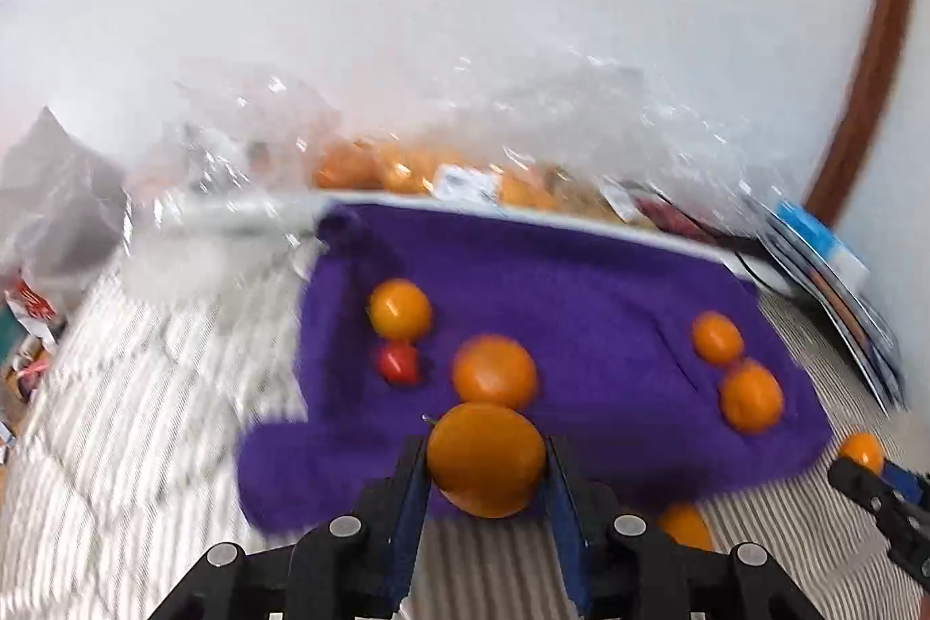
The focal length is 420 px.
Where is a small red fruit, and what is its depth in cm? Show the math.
Location: (398, 363)
Edges: (398, 342), (398, 385)
Size in the image = 385 - 342 = 43 px
Physical size: about 2.2 cm
Distance = focal length * physical size / size in the image = 420 * 2.2 / 43 = 21.5 cm
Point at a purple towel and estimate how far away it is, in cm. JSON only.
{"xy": [560, 285], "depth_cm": 31.1}
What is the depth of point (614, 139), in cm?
40.0
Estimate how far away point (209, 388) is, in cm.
19.3
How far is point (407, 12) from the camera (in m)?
0.32
